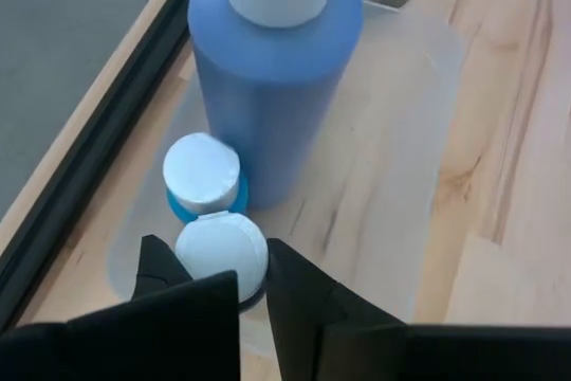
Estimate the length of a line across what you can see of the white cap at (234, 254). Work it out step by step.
Actual size ≈ 2.5 cm
Edges: (184, 229), (265, 271)
Size in pixels = sqrt((265 - 184)^2 + (271 - 229)^2) = 91 px
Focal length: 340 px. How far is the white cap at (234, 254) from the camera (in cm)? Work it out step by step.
Depth = focal length * actual size / size in pixels = 340 * 2.5 / 91 = 9.3 cm
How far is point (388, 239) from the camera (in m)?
0.211
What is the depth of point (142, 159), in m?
0.227
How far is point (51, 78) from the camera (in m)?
1.222
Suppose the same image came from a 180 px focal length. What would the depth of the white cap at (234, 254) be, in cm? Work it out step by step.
Depth = focal length * actual size / size in pixels = 180 * 2.5 / 91 = 4.9 cm
